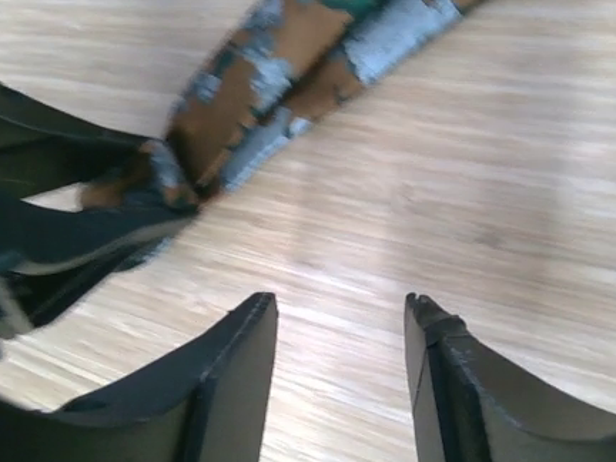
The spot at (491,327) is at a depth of 193 millimeters.
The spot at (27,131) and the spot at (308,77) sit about 96 millimeters from each other.
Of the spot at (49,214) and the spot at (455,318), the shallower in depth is the spot at (455,318).
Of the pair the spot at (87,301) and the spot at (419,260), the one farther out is the spot at (87,301).
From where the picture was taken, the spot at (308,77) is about 210 millimeters away.
